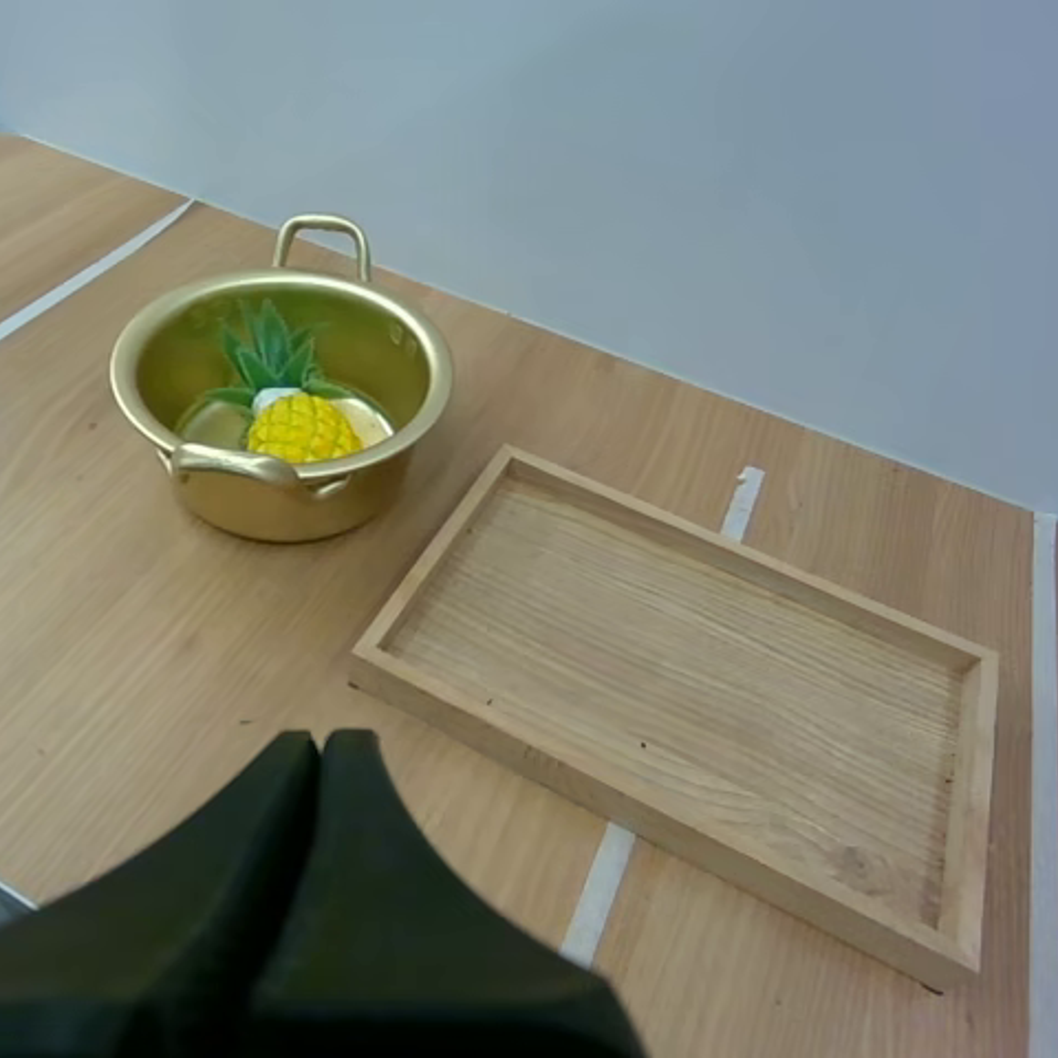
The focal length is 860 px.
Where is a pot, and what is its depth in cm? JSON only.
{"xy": [380, 347], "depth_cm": 48.0}
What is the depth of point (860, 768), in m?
0.370
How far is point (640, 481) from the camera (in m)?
0.489
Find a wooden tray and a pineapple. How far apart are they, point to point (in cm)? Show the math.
Wooden tray: at (765, 721), depth ≈ 38.0 cm
Pineapple: at (287, 397), depth ≈ 43.0 cm
Gap across the image ≈ 26.9 cm
Depth gap = 43.0 - 38.0 = 5.0 cm
Distance = √(gap across the image² + depth gap²) = √(26.9² + 5.0²) = 27.4 cm
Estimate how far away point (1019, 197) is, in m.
0.405
